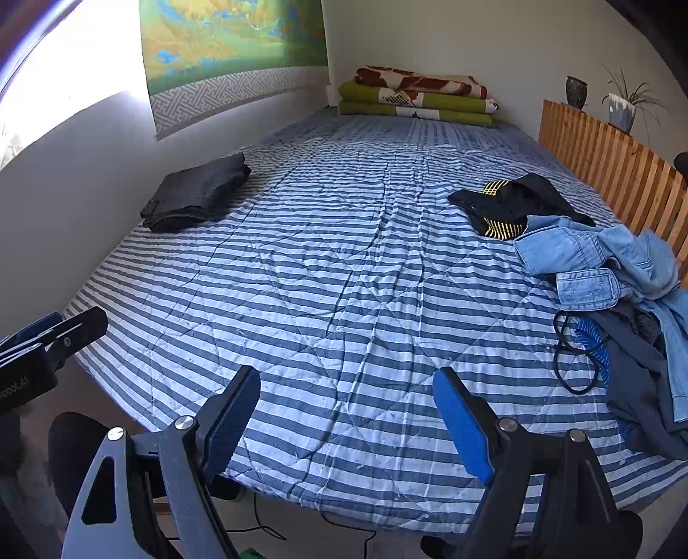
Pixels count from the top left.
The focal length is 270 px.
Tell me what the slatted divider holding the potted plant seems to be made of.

It seems to be made of wood.

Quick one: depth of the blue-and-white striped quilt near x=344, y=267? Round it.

37 centimeters

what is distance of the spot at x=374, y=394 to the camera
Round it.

24 centimeters

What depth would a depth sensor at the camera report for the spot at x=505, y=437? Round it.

6 centimeters

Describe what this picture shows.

Robot grippers reach toward a bed with a striped cover, where a folded dark garment lies on the left, a pile of clothes including a light blue denim item lies on the right, and folded blankets are stacked at the far end.

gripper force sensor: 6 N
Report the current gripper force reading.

The gripper force reading is 6 N.

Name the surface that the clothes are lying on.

The clothes are lying on a bed with a striped cover.

